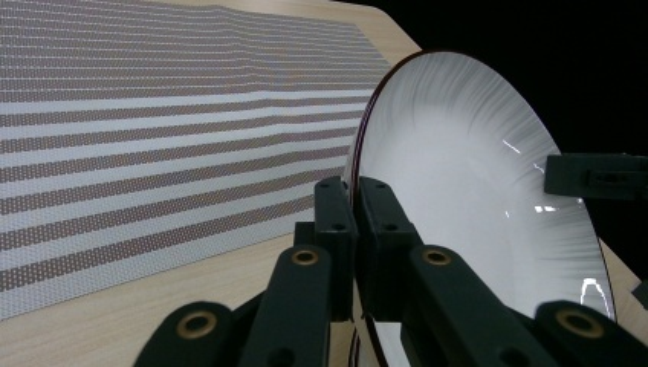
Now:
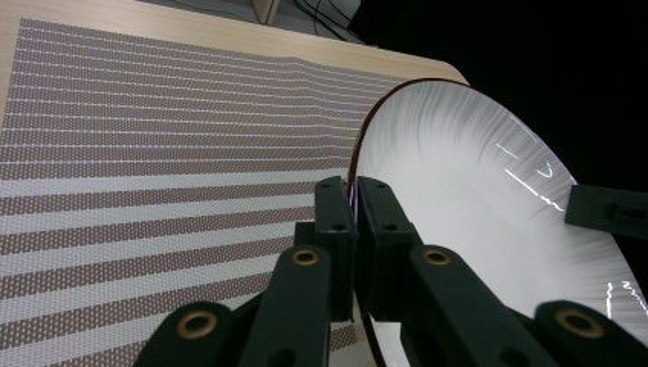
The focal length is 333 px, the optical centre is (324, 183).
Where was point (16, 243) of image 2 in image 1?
out of view
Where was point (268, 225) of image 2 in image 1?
[194, 135]
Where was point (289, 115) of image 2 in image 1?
[213, 52]
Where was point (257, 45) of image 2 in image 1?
out of view
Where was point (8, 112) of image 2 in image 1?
out of view
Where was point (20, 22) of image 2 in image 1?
out of view
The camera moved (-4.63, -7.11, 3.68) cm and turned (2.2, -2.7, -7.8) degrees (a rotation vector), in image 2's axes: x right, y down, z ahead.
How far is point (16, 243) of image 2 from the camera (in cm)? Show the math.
Match in image 1: out of view, so can't triangulate
Depth by eye ≈ 16.9 cm
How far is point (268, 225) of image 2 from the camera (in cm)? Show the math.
Match in image 1: (194, 135)
Lens distortion: small
Without the rotation = (194, 135) rotated by (-2.2, 2.7, 7.8) degrees = (219, 133)
Disparity in y = 133 - 225 = -92 px
Pixels from centre = 133 - 183 = -50 px
Depth = (focal length × move down - pixels from centre × move ahead) / disparity = (333 × (-7.11) - (-50) × 3.68) / (-92) = (-2367.63 - (-184)) / (-92) = -2183.63 / (-92) = 23.7 cm
